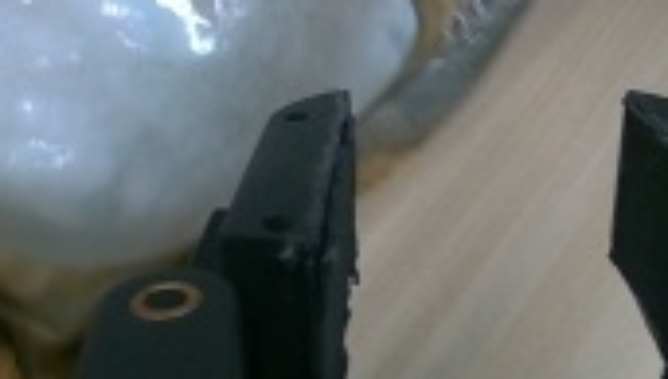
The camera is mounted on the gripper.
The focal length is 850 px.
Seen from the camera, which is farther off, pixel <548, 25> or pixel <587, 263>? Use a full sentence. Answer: Comparing how far pixel <548, 25> and pixel <587, 263> are from the camera, the farther is pixel <548, 25>.
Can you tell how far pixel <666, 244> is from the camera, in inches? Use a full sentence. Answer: Pixel <666, 244> sits 3.5 in from the camera.
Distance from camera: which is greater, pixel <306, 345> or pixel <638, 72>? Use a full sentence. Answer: In terms of distance to the camera, between pixel <306, 345> and pixel <638, 72> the larger belongs to pixel <638, 72>.
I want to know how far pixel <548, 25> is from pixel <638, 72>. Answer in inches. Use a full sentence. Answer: The distance of pixel <548, 25> from pixel <638, 72> is about 0.9 in.
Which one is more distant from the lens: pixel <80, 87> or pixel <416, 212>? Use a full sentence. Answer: Between pixel <80, 87> and pixel <416, 212>, the more distant from the lens is pixel <416, 212>.
